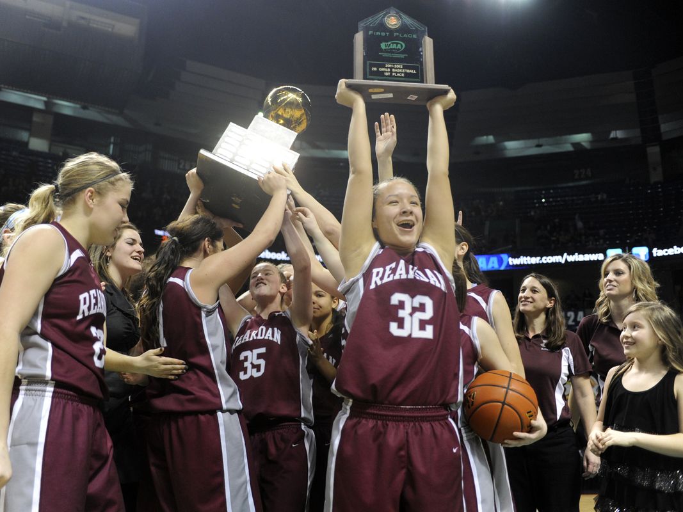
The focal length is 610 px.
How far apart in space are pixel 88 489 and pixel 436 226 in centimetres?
164

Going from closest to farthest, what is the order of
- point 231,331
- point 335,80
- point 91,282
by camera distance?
1. point 91,282
2. point 231,331
3. point 335,80

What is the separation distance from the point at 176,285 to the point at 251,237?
41 centimetres

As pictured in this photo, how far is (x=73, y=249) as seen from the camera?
209 centimetres

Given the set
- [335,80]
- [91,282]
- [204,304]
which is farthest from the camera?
[335,80]

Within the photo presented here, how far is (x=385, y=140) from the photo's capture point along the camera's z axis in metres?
2.90

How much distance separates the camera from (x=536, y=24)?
17.3m

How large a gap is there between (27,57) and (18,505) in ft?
55.2

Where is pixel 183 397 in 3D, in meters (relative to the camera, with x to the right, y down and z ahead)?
(-0.70, 0.62, 2.67)

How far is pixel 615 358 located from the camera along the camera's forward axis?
445 cm

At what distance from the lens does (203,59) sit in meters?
19.1

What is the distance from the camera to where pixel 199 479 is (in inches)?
101

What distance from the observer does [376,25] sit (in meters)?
2.95

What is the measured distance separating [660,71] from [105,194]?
70.0 ft

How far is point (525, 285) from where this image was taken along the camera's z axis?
433 cm

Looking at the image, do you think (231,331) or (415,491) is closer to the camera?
(415,491)

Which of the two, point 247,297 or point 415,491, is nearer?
point 415,491

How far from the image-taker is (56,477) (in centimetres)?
190

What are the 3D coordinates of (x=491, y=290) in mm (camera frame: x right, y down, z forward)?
(786, 182, 3193)

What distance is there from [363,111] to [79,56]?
1591 centimetres

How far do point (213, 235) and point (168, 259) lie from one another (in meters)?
0.26

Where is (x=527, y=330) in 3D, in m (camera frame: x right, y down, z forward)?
(1.31, 0.53, 4.31)
